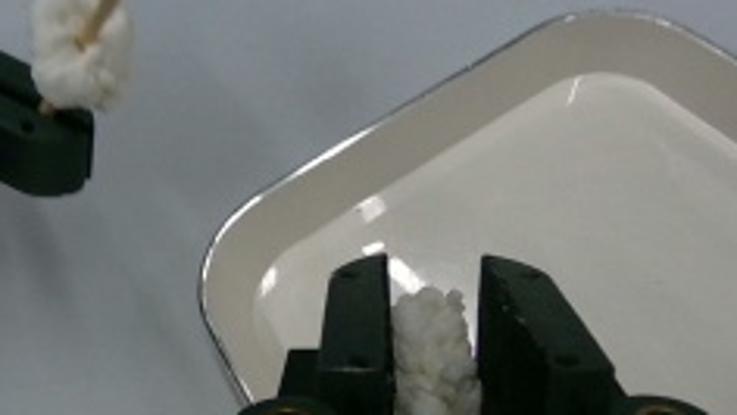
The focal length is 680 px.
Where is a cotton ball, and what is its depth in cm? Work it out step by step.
Location: (82, 73)
Endpoints: (35, 46), (132, 46)
Size in the image = 132 - 35 = 97 px
Physical size ≈ 1.8 cm
Depth = focal length × physical size / size in the image = 680 × 1.8 / 97 = 12.6 cm
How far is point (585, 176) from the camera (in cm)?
18.5
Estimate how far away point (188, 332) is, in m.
0.184
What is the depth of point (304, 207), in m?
0.187
